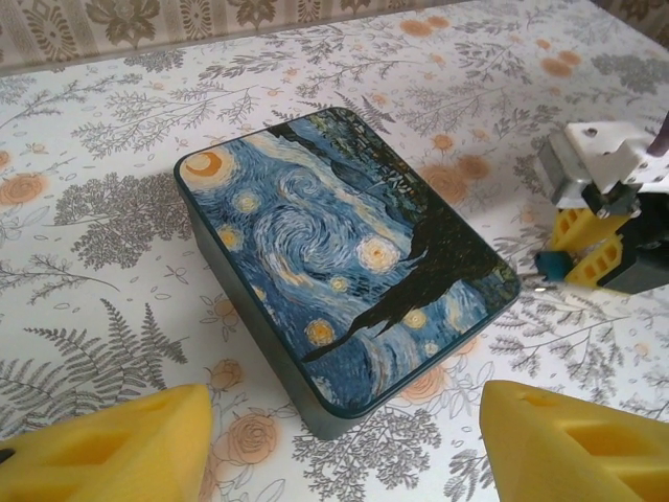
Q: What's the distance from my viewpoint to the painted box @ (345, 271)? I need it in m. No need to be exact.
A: 0.21 m
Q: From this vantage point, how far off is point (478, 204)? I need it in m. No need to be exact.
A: 0.36 m
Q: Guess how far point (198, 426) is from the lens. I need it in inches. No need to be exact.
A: 3 in
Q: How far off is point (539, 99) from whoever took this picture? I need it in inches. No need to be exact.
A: 18 in
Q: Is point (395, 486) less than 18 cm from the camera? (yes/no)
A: no
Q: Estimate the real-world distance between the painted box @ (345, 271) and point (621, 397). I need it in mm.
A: 217 mm
